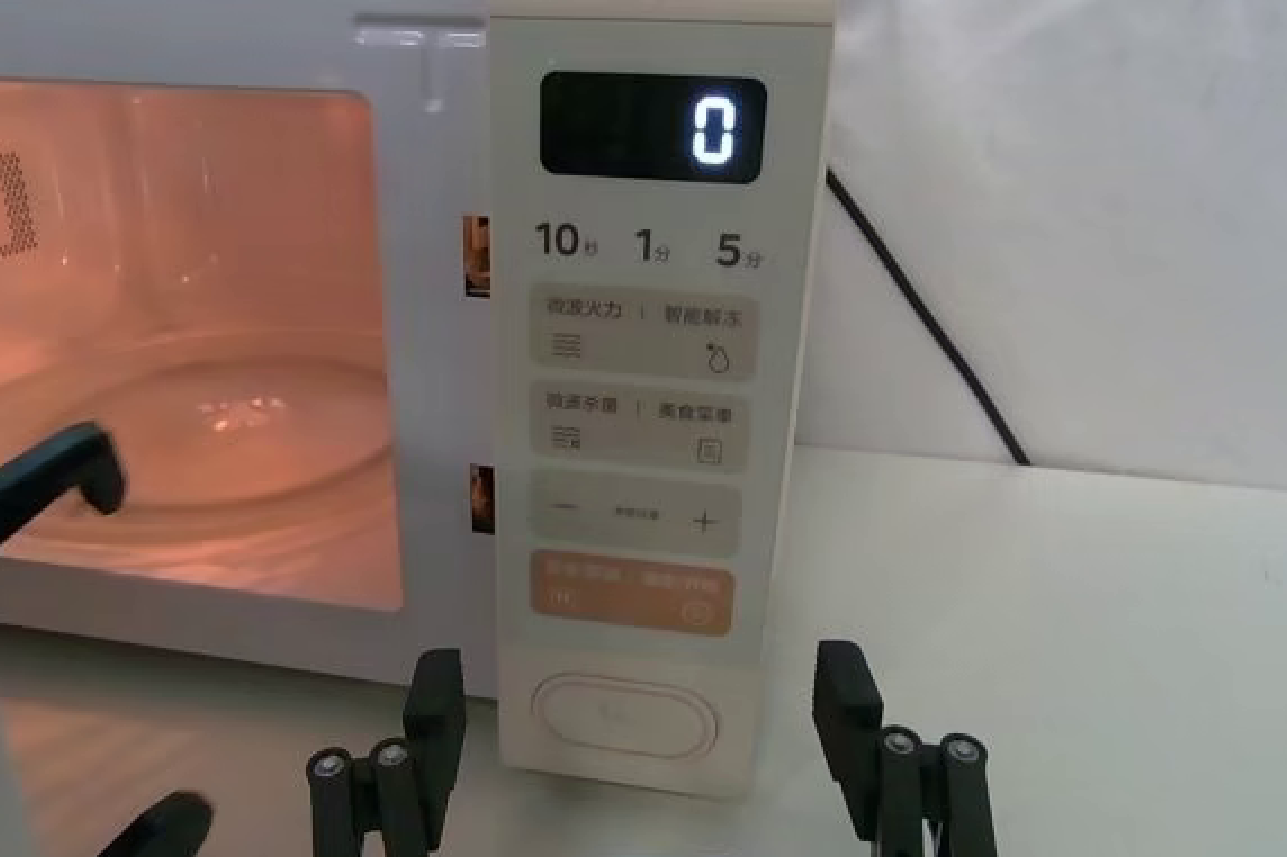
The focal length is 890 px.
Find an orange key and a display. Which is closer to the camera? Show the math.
Orange key: at (635, 592), depth ≈ 25.0 cm
Display: at (655, 127), depth ≈ 20.2 cm
Comparison: 20.2 < 25.0
Closer: display
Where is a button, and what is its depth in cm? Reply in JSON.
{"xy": [613, 714], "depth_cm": 26.9}
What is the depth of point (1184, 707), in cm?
34.0
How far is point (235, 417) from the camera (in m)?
0.429
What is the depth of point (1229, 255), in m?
0.451
